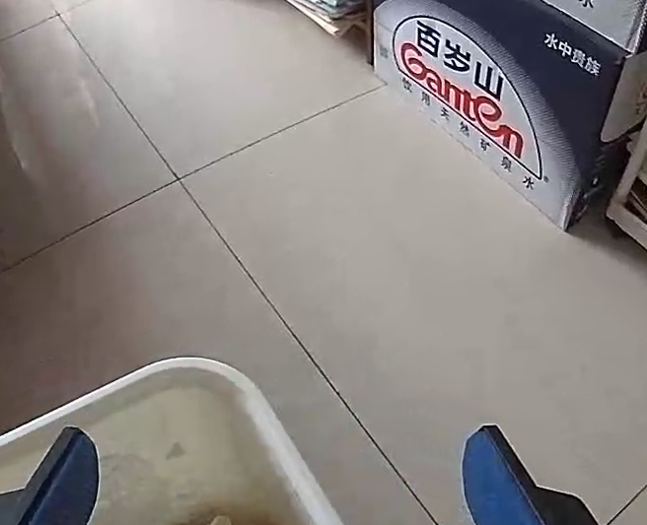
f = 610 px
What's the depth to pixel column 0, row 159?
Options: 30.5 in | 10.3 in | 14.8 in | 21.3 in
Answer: 30.5 in
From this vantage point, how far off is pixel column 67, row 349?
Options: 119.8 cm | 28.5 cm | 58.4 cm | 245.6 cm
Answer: 58.4 cm
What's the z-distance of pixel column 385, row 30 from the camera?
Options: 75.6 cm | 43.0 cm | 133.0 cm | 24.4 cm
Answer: 75.6 cm
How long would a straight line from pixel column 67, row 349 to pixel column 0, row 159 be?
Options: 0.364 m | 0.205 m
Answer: 0.364 m
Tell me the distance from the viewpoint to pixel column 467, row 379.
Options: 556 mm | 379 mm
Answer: 556 mm
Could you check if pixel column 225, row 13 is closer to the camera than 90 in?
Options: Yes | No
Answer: Yes
